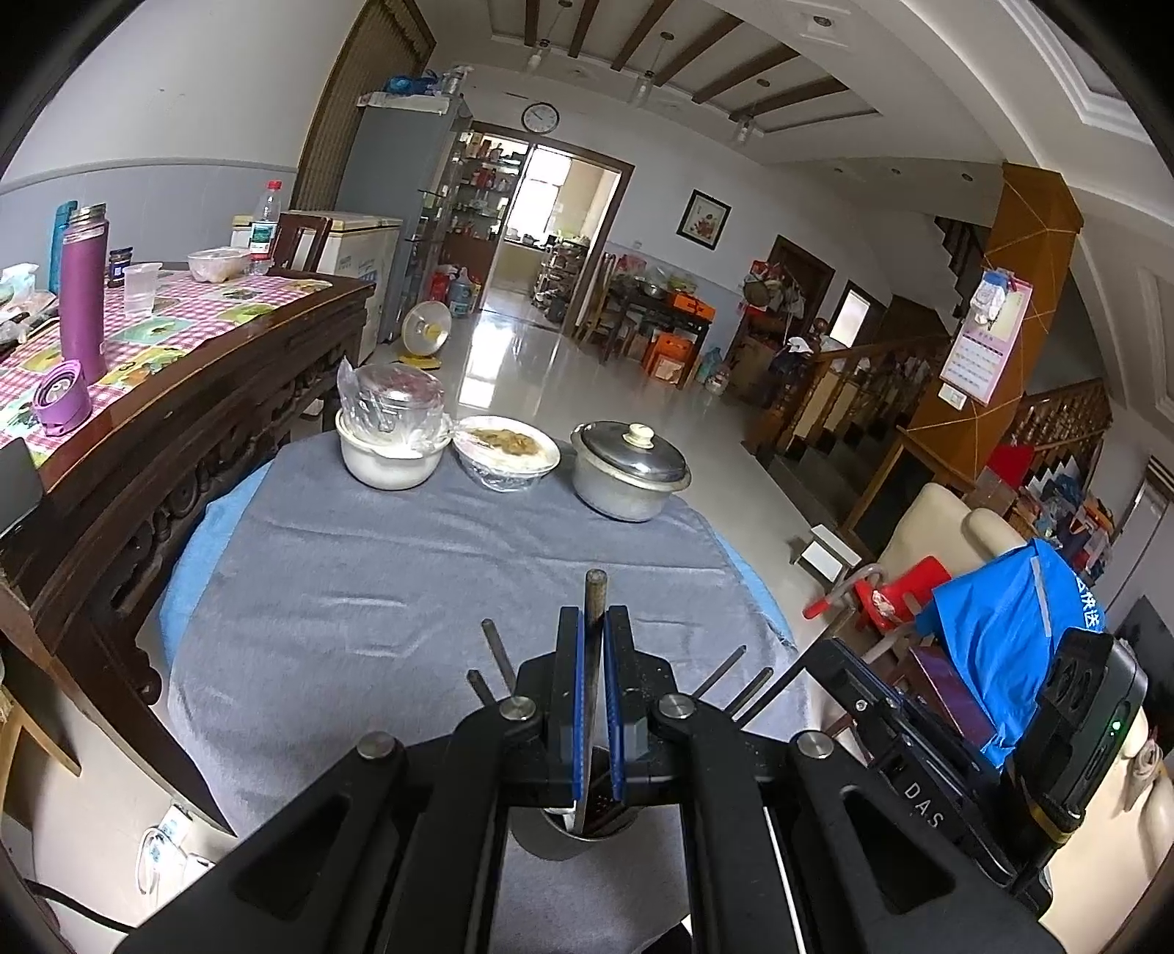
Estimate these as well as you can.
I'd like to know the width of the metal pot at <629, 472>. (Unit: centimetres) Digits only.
20.0
